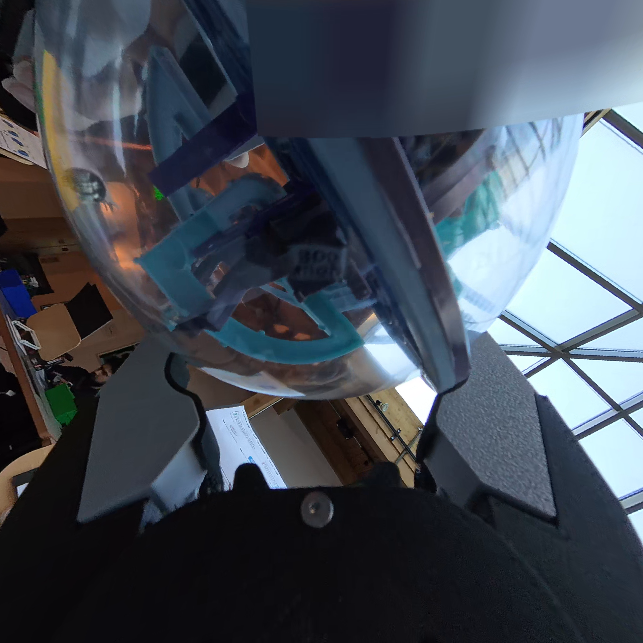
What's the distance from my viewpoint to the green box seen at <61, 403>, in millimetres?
Estimated at 1656 mm.
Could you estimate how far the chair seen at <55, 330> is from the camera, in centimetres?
Depth: 171.9 cm.
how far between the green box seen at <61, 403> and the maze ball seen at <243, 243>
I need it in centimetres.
About 230.5 cm apart.
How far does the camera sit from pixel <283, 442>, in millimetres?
Estimated at 4103 mm.
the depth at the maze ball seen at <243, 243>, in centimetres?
Roughly 6.1 cm from the viewpoint.
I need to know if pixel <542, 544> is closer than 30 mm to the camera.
no
